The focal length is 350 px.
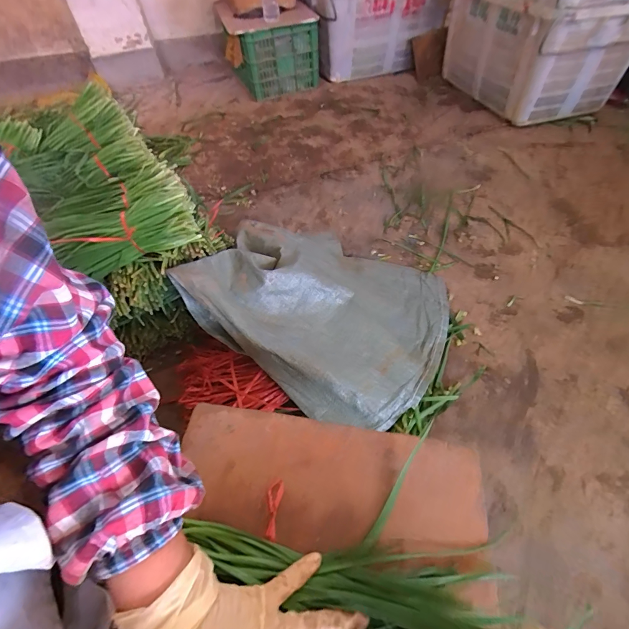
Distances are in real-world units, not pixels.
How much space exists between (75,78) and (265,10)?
94.1 cm

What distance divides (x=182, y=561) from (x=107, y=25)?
6.219ft

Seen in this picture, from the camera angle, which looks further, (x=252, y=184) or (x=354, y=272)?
(x=252, y=184)

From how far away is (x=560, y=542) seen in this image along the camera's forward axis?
0.52 metres

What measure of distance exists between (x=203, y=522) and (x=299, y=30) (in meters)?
1.59

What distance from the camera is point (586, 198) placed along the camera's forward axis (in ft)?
3.19

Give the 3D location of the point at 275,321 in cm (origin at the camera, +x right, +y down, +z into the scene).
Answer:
(-7.5, 1.3, 66.6)

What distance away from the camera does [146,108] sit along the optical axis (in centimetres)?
142.9

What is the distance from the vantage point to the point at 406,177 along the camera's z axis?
1084mm

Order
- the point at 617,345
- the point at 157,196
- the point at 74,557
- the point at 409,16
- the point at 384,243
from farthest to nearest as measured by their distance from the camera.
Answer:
the point at 409,16, the point at 384,243, the point at 617,345, the point at 157,196, the point at 74,557

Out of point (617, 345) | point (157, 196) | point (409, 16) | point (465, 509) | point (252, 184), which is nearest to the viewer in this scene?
point (465, 509)

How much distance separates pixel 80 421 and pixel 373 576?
275 mm

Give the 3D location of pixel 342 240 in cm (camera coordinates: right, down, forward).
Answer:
(7.5, -20.1, 94.1)

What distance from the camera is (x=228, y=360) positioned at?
0.68m

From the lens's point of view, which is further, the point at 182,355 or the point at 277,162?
the point at 277,162

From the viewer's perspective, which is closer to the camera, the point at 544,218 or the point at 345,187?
the point at 544,218

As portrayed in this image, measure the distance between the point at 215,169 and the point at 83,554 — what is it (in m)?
1.18

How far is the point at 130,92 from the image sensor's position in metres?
1.48

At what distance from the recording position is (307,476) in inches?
14.56

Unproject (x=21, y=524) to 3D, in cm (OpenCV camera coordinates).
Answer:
(-16.5, 11.8, 19.5)

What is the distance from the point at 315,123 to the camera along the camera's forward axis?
132.8 centimetres

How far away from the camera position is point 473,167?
3.712ft

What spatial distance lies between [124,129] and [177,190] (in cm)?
41.8
